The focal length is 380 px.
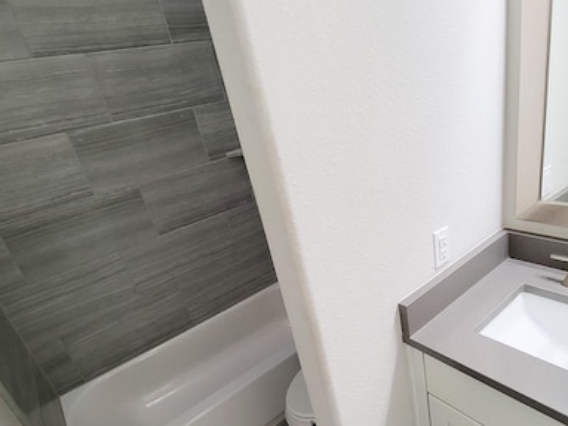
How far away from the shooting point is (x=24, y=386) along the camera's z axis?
140 centimetres

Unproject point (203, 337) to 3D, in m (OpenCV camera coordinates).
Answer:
(-0.41, 0.68, 2.08)

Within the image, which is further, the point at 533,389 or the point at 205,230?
the point at 205,230

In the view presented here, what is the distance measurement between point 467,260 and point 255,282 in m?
1.42

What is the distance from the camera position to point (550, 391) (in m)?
0.66

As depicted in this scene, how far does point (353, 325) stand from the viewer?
0.83 meters

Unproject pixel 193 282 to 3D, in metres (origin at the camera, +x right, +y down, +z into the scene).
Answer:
(-0.44, 0.37, 2.03)

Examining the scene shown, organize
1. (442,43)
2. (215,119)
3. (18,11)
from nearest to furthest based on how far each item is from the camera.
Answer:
(442,43)
(18,11)
(215,119)

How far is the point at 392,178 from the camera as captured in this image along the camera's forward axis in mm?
827

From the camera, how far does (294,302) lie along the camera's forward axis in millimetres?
777

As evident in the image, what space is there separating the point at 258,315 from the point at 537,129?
5.64 feet

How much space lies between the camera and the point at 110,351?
1.82 m

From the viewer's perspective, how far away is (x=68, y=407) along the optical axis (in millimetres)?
1676

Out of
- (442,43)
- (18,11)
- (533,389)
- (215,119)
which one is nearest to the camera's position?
(533,389)

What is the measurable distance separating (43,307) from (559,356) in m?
1.85

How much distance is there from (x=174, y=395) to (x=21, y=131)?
1.32 metres

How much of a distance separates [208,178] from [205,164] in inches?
2.9

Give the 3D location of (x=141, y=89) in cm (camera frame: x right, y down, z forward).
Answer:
(-58, -51, 180)

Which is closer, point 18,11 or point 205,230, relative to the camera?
point 18,11

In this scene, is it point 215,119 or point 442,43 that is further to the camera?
point 215,119

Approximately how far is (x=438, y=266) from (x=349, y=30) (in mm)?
620

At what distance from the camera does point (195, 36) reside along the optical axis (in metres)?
1.90

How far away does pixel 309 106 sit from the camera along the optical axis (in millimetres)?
680
